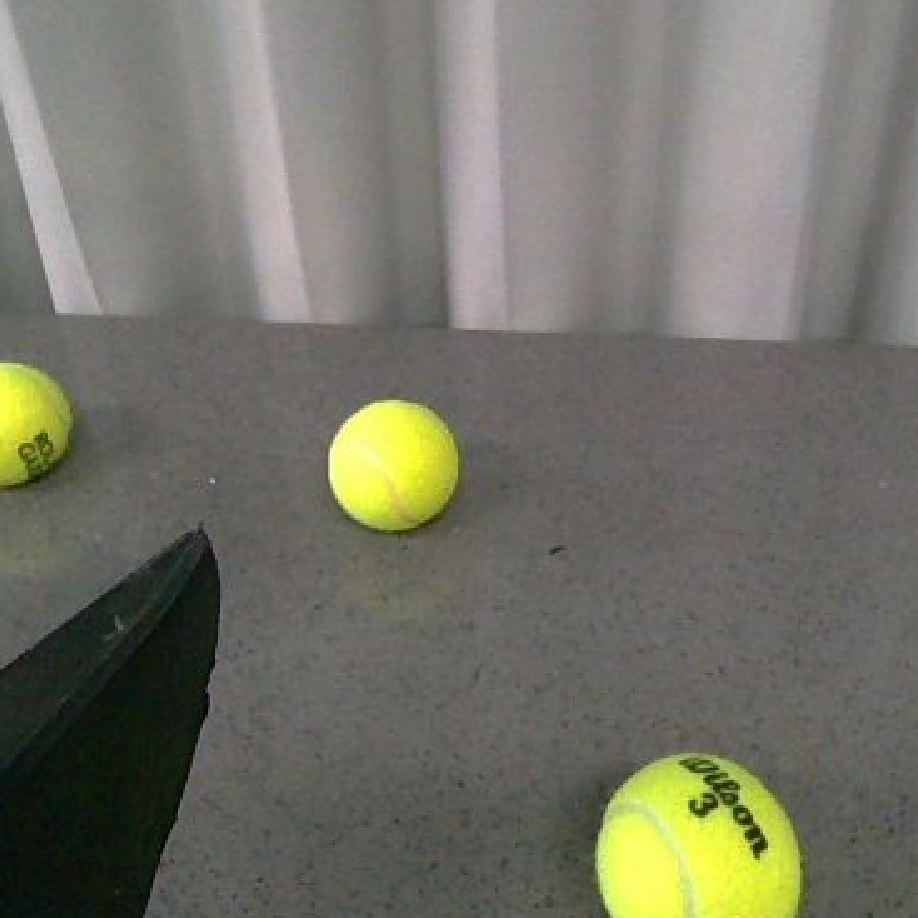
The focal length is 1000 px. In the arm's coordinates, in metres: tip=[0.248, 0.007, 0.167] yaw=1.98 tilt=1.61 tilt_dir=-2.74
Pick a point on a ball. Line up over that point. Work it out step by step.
Ball: at (699, 856)
Spot straight below the gripper: below the picture
Error right in the picture ≈ 0.035 m
Error up in the picture ≈ 0.117 m
Picture right, in the arm's axes = (cos(yaw), sin(yaw)) = (cos(1.98), sin(1.98)) = (-0.398, 0.917)
Picture up, in the arm's axes = (-sin(yaw), cos(yaw)) = (-0.917, -0.398)
Move = error right × picture right + error up × picture up = 0.035 × (-0.398, 0.917) + 0.117 × (-0.917, -0.398) = (-0.121, -0.014) m
Target = tip + move = (0.248, 0.007) + (-0.121, -0.014) = (0.127, -0.007) m
Length of the move = √((-0.121)² + (-0.014)²) = 0.122 m
Lined up to begin with (within 0.02 m)? 0.122 ≥ 0.02, so no
